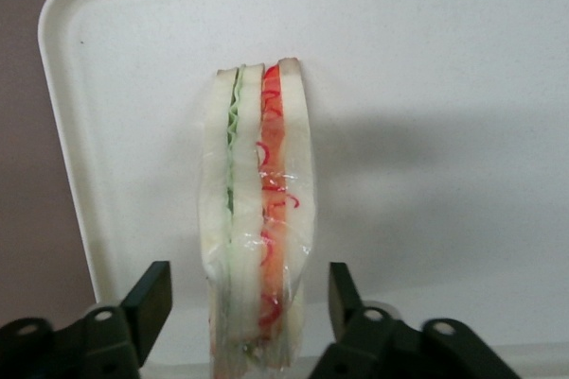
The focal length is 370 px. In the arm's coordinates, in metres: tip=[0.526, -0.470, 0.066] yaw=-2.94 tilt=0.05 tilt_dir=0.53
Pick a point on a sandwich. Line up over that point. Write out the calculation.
Sandwich: pixel (258, 210)
Where the gripper would land: (251, 274)
Error right in the picture ~ 0.005 m
Error up in the picture ~ 0.033 m
Picture right, in the arm's axes = (cos(yaw), sin(yaw)) = (cos(-2.94), sin(-2.94)) = (-0.980, -0.200)
Picture up, in the arm's axes = (-sin(yaw), cos(yaw)) = (0.200, -0.980)
Move = error right * picture right + error up * picture up = 0.005 * (-0.980, -0.200) + 0.033 * (0.200, -0.980) = (0.002, -0.033) m
New position = tip + move = (0.526, -0.470) + (0.002, -0.033) = (0.528, -0.503) m
Distance to move = sqrt(0.002**2 + (-0.033)**2) = 0.033 m
Already lined up (within 0.02 m)? 0.033 >= 0.02, so no
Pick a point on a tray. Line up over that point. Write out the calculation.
Tray: pixel (428, 67)
Where the gripper would land: (251, 274)
Error right in the picture ~ 0.094 m
Error up in the picture ~ 0.092 m
Picture right, in the arm's axes = (cos(yaw), sin(yaw)) = (cos(-2.94), sin(-2.94)) = (-0.980, -0.200)
Picture up, in the arm's axes = (-sin(yaw), cos(yaw)) = (0.200, -0.980)
Move = error right * picture right + error up * picture up = 0.094 * (-0.980, -0.200) + 0.092 * (0.200, -0.980) = (-0.074, -0.109) m
New position = tip + move = (0.526, -0.470) + (-0.074, -0.109) = (0.452, -0.579) m
Distance to move = sqrt((-0.074)**2 + (-0.109)**2) = 0.132 m
Already lined up (within 0.02 m)? 0.132 >= 0.02, so no
